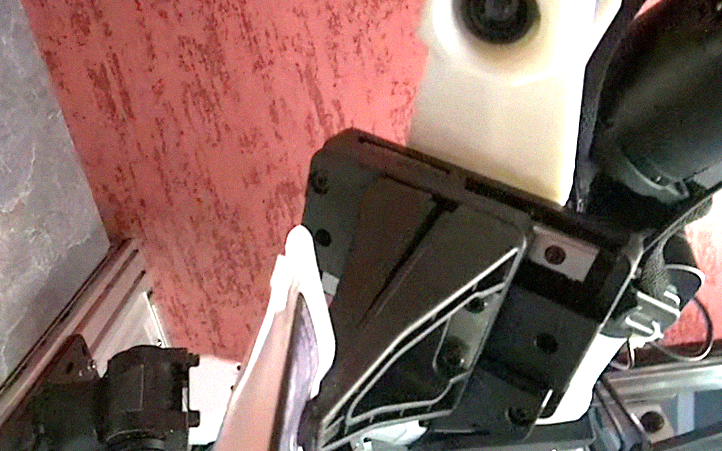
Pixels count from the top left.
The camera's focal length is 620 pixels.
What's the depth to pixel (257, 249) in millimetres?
800 mm
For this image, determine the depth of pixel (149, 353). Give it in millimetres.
478 mm
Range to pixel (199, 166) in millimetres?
760 mm
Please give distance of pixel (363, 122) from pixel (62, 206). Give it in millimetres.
347 mm
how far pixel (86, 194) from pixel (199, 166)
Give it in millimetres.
143 mm
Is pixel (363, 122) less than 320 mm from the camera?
No
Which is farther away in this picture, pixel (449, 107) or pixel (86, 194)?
Pixel (86, 194)
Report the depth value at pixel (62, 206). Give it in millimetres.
625 mm
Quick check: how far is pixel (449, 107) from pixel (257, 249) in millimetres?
614 mm
